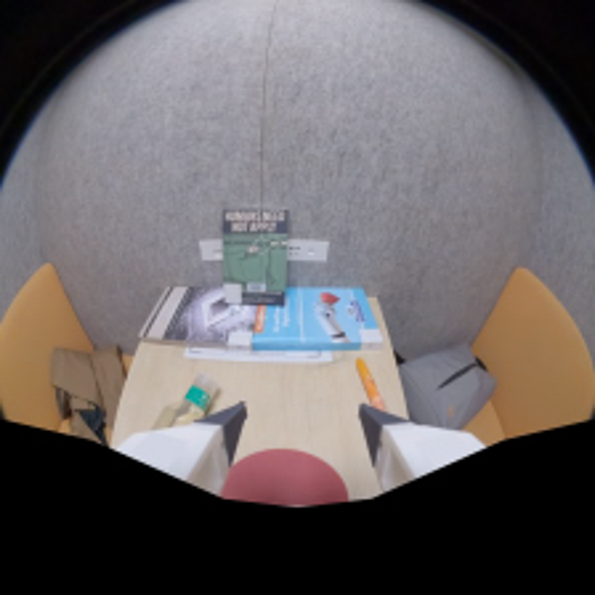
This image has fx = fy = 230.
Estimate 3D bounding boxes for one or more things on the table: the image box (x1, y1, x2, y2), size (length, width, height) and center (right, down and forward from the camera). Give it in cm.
1. orange marker: [356, 359, 385, 412]; [11.0, 2.0, 1.8]; [12.3, 15.2, 37.3] cm

